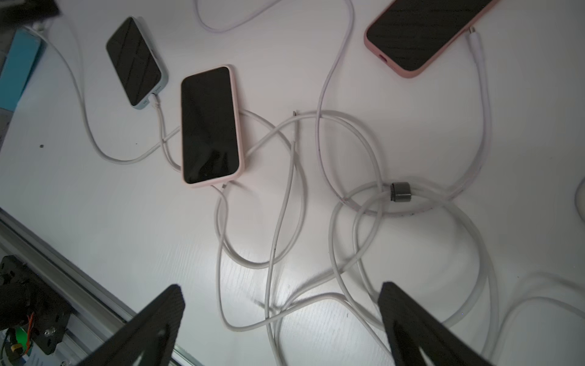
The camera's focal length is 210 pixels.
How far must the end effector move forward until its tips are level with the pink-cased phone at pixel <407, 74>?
The pink-cased phone at pixel <407, 74>: 7.1 inches.
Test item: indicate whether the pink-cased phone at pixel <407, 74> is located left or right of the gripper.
Going by the photo, right.
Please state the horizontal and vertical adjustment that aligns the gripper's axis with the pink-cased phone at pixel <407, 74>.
Shift 5.1 inches to the right and 3.3 inches up.
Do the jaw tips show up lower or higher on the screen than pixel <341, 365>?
The jaw tips are higher in the camera image.
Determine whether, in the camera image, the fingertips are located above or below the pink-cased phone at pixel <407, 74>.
In the camera image, the fingertips are below the pink-cased phone at pixel <407, 74>.
